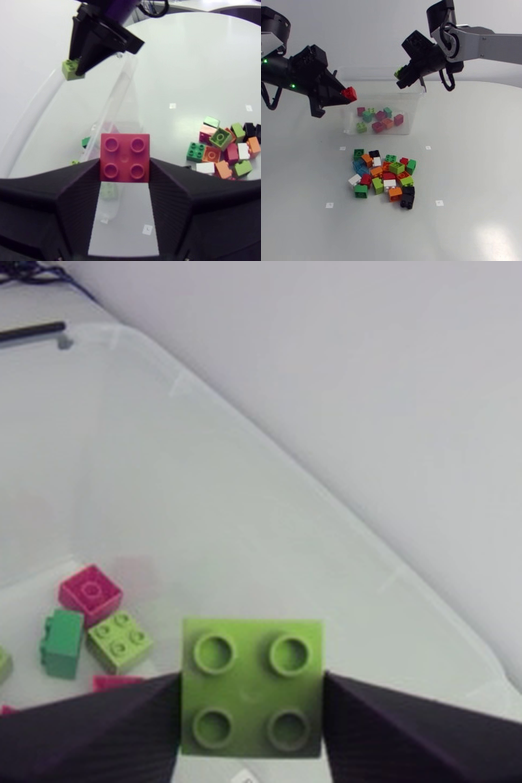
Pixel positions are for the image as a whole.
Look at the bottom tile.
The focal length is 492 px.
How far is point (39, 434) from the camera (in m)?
0.26
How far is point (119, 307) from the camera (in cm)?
65.3
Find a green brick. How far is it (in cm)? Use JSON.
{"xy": [251, 687], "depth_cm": 9.9}
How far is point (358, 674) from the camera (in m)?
0.21
